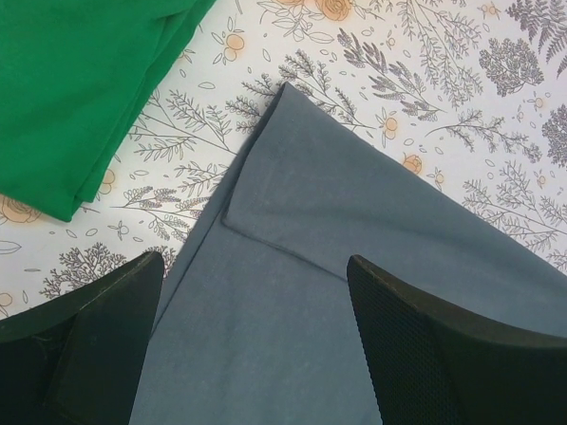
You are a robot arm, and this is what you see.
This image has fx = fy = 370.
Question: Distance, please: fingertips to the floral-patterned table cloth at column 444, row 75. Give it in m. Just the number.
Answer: 0.269

